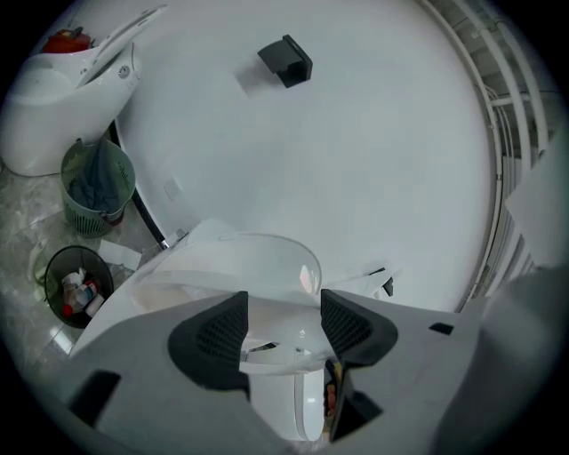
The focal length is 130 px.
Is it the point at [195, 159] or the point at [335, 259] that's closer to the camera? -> point at [195, 159]
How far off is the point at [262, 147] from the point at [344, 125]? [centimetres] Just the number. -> 32.9
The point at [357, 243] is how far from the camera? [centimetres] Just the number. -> 59.3
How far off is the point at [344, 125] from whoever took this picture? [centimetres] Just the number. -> 41.7
